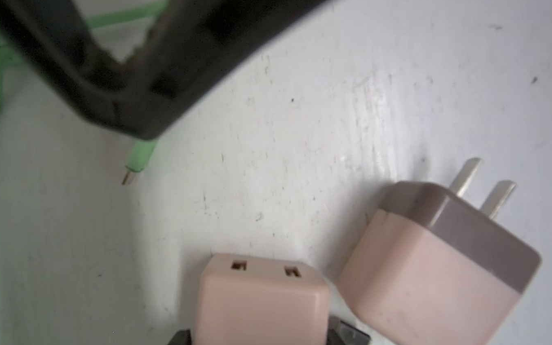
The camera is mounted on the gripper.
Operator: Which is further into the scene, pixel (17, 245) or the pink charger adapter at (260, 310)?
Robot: Pixel (17, 245).
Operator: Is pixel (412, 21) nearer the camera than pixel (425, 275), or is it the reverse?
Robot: Pixel (425, 275).
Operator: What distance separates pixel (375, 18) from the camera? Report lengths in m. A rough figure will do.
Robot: 0.10 metres.
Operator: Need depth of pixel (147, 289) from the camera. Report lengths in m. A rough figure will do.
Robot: 0.10 metres.
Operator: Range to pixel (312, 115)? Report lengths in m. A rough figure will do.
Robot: 0.10 metres.
